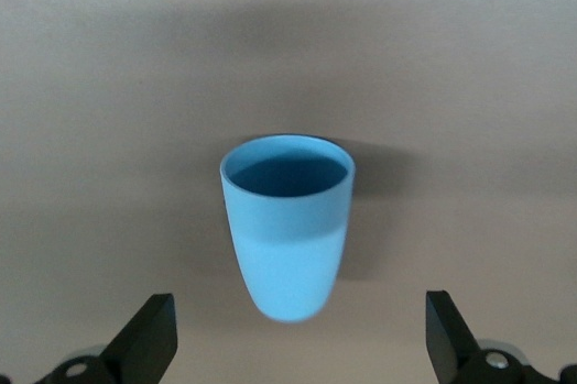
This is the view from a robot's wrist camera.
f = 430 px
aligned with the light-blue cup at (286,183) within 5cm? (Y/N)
Y.
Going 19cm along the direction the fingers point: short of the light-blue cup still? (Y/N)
N.
